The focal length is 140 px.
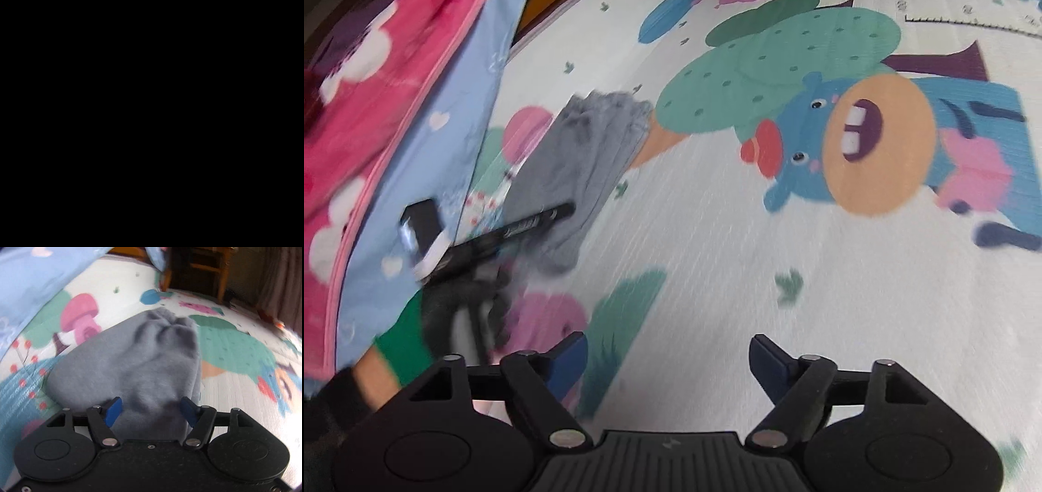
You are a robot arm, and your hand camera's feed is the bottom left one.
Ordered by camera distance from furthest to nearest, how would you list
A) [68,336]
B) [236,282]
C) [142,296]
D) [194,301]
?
[236,282] → [194,301] → [142,296] → [68,336]

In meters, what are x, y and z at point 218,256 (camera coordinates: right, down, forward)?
(0.416, -0.712, 0.599)

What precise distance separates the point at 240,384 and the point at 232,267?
1178 millimetres

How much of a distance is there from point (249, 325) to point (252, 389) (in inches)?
18.42

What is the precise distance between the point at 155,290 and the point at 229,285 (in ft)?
2.51

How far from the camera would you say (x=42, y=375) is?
172mm

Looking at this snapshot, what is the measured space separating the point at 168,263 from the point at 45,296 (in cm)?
79.5

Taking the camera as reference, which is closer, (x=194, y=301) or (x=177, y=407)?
(x=177, y=407)

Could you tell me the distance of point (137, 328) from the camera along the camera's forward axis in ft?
0.69

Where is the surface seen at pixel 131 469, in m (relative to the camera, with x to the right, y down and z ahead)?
(-0.008, 0.040, 0.045)

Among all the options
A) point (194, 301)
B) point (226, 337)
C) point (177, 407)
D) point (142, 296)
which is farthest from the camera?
point (194, 301)

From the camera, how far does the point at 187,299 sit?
679 millimetres

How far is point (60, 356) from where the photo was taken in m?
0.21

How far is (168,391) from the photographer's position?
16.2cm

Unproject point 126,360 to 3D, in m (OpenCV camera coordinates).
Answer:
(-0.035, -0.012, 0.187)

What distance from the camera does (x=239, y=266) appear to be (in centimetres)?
77.1

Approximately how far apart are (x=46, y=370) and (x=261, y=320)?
1043 millimetres

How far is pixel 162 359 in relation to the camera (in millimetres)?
188

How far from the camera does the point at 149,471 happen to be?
0.04 metres

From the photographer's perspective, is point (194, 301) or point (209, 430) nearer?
point (209, 430)

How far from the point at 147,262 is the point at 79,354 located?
0.57 metres

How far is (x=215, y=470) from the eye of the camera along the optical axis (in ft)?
0.14

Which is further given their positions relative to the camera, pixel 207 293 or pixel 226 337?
pixel 207 293
